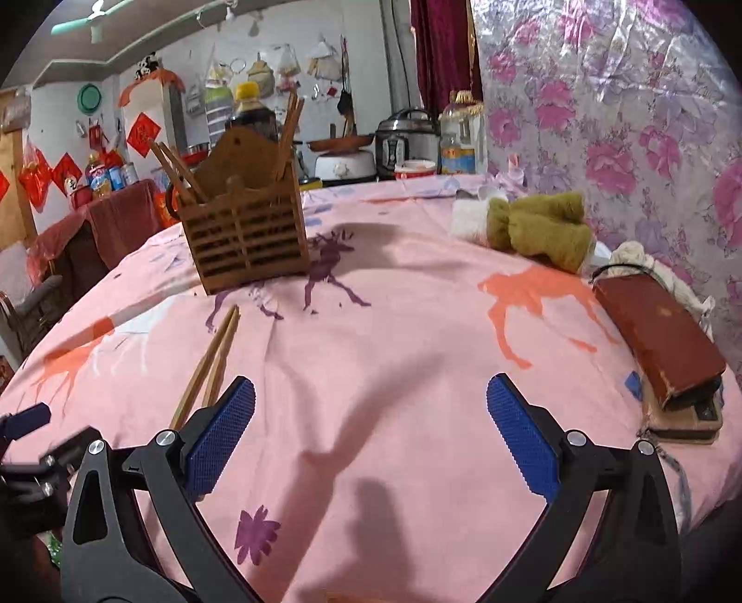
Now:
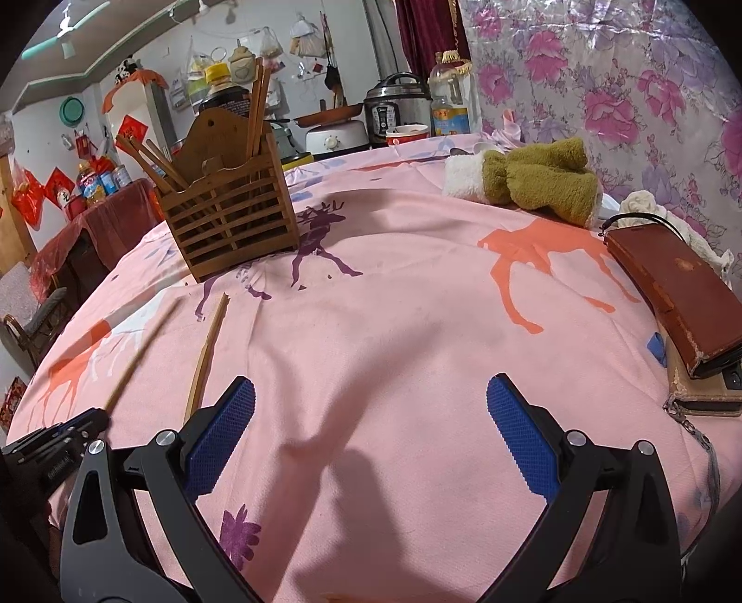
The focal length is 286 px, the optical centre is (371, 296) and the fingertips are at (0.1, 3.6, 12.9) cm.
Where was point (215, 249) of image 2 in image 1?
[229, 265]
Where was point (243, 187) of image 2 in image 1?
[263, 209]
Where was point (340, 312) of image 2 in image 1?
[351, 339]
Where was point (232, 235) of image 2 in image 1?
[247, 253]
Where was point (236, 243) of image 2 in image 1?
[250, 261]
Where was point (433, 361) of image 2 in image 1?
[436, 388]
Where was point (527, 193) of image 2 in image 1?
[526, 240]
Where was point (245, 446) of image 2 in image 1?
[262, 451]
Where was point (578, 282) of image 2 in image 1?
[566, 325]
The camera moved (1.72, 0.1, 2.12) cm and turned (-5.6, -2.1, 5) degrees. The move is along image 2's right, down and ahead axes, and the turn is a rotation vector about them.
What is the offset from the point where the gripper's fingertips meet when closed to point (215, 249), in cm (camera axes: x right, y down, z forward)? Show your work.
Match in image 1: (229, 265)
Lens distortion: too large to triangulate
Depth by eye ≈ 29.6 cm
Right of the camera ≈ -18.3 cm
Down from the camera ≈ -5.6 cm
From the fingertips = (right, down, depth) − fingertips = (-18.3, -5.6, 29.6) − (0.1, 3.6, 12.9) = (-18.4, -9.2, 16.7) cm
Between the fingers? no
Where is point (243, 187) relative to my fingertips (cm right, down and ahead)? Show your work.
Match in image 1: (263, 209)
Lens distortion: too large to triangulate
Depth by eye ≈ 26.4 cm
Right of the camera ≈ -13.5 cm
Down from the camera ≈ -11.6 cm
From the fingertips = (right, down, depth) − fingertips = (-13.5, -11.6, 26.4) − (0.1, 3.6, 12.9) = (-13.6, -15.2, 13.5) cm
Between the fingers? no
